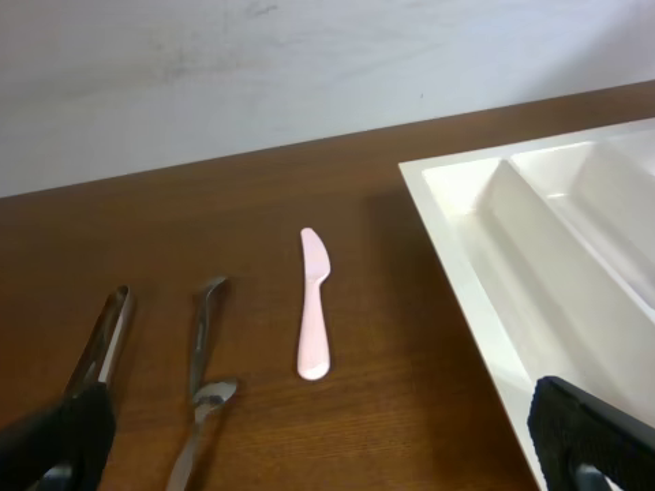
Prompt: What depth would a depth sensor at the camera report for pixel [453, 150]? A rough figure will do. Reply in plain English.
Response: I'd say 0.52 meters.

Prompt: What depth would a depth sensor at the camera report for pixel [625, 66]? A rough figure will do. Reply in plain English.
Response: I'd say 0.58 meters.

Prompt: What depth would a depth sensor at the camera report for pixel [416, 231]? A rough figure will do. Reply in plain English.
Response: I'd say 0.40 meters.

Prompt: What depth would a depth sensor at the camera report for pixel [127, 334]? A rough figure will do. Reply in plain English.
Response: I'd say 0.36 meters.

